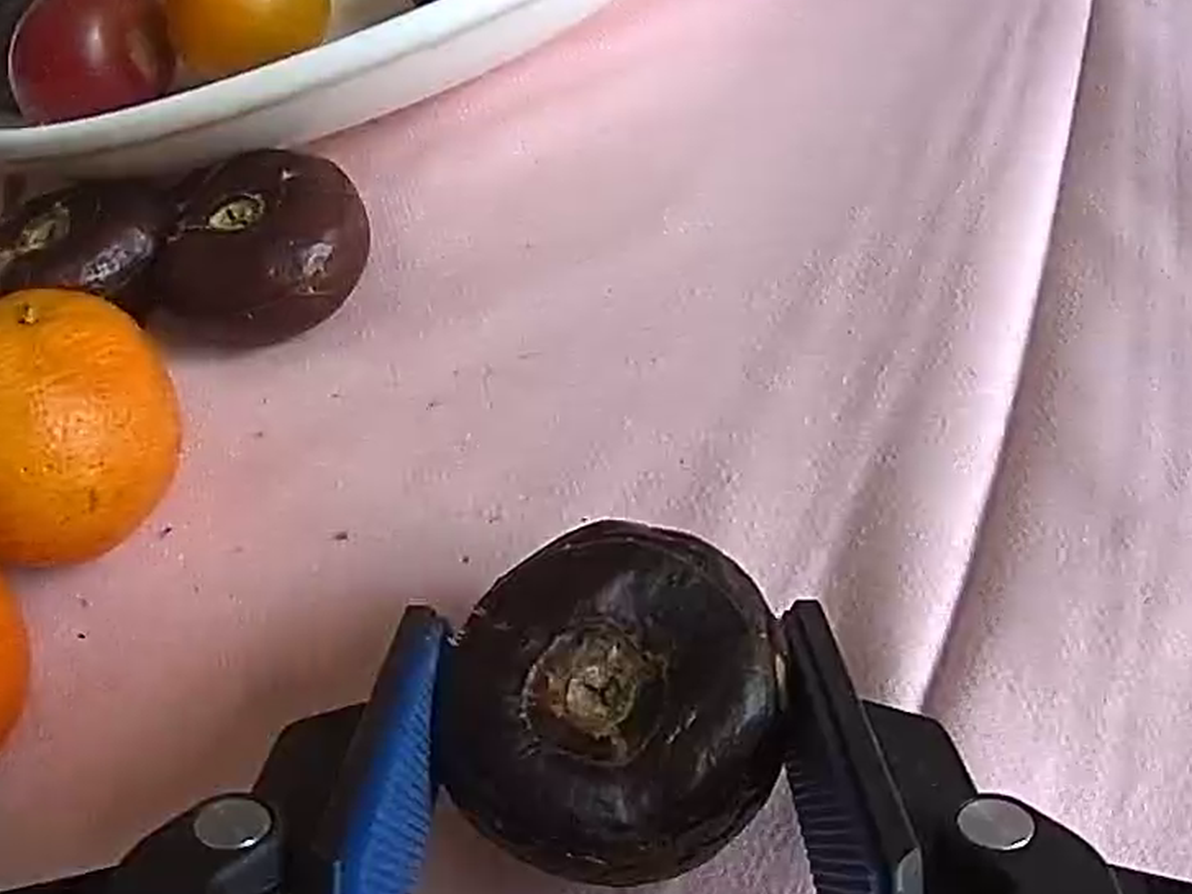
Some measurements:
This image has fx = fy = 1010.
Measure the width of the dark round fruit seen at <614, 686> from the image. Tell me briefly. Looks like 3.8 centimeters.
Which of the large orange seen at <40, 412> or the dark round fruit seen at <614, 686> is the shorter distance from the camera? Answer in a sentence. That would be the dark round fruit.
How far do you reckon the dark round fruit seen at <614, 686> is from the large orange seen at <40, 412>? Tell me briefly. Just about 9.3 centimeters.
